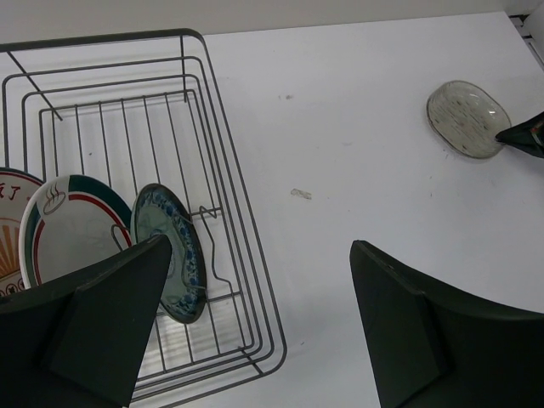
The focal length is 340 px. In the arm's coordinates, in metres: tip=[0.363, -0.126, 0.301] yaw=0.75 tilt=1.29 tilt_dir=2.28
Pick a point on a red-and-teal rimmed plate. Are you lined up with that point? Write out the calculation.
Red-and-teal rimmed plate: at (70, 216)
Spot straight below the gripper: (232, 309)
Gap right in the image ≈ -0.159 m
Gap up in the image ≈ 0.068 m
Image right, in the arm's axes = (cos(yaw), sin(yaw)) = (cos(0.75), sin(0.75)) = (0.732, 0.682)
Image up, in the arm's axes = (-sin(yaw), cos(yaw)) = (-0.682, 0.732)
Move = gap right * image right + gap up * image up = -0.159 * (0.732, 0.682) + 0.068 * (-0.682, 0.732) = (-0.163, -0.059) m
Target = tip + move = (0.363, -0.126) + (-0.163, -0.059) = (0.200, -0.185) m
Distance to move = sqrt((-0.163)^2 + (-0.059)^2) = 0.173 m
Lined up (within 0.02 m)? 0.173 >= 0.02, so no
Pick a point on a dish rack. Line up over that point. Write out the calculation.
Dish rack: at (121, 110)
Spot straight below the gripper: (232, 309)
Gap right in the image ≈ -0.175 m
Gap up in the image ≈ 0.271 m
Image right, in the arm's axes = (cos(yaw), sin(yaw)) = (cos(0.75), sin(0.75)) = (0.732, 0.682)
Image up, in the arm's axes = (-sin(yaw), cos(yaw)) = (-0.682, 0.732)
Move = gap right * image right + gap up * image up = -0.175 * (0.732, 0.682) + 0.271 * (-0.682, 0.732) = (-0.313, 0.079) m
Target = tip + move = (0.363, -0.126) + (-0.313, 0.079) = (0.050, -0.047) m
Distance to move = sqrt((-0.313)^2 + 0.079^2) = 0.323 m
Lined up to begin with (within 0.02 m)? 0.323 >= 0.02, so no
